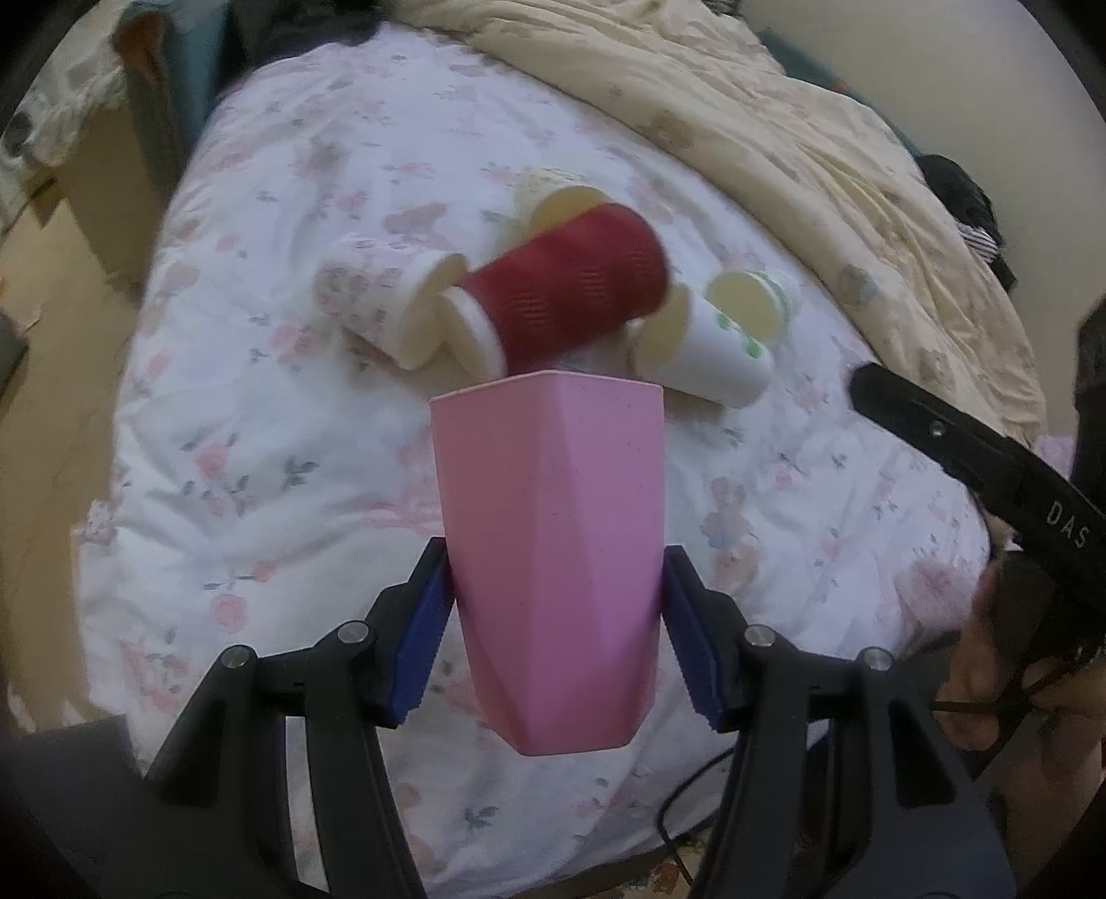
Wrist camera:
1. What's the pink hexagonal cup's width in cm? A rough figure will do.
5 cm
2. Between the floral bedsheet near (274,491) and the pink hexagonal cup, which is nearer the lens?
The pink hexagonal cup
